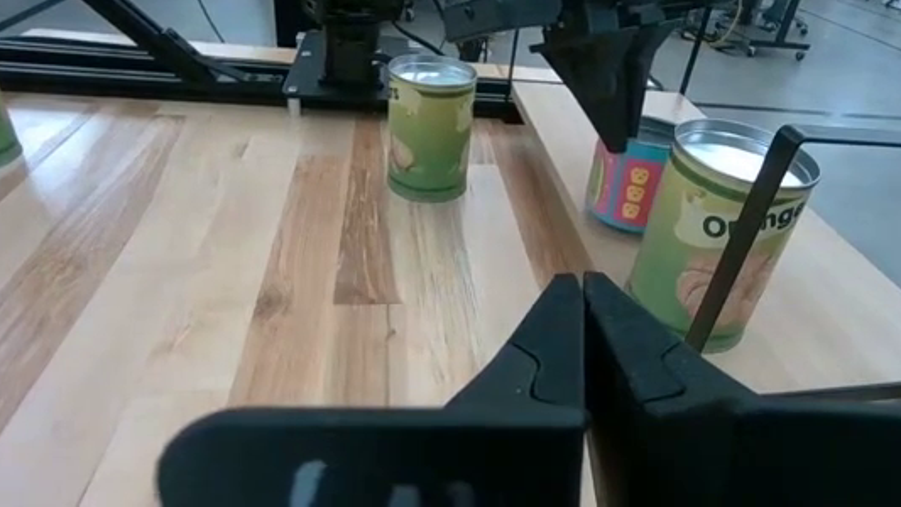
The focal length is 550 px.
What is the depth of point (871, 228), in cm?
234.3
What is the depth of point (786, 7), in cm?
409.4
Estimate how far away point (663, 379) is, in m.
0.064
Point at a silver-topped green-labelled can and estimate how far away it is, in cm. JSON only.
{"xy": [431, 103], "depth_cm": 40.2}
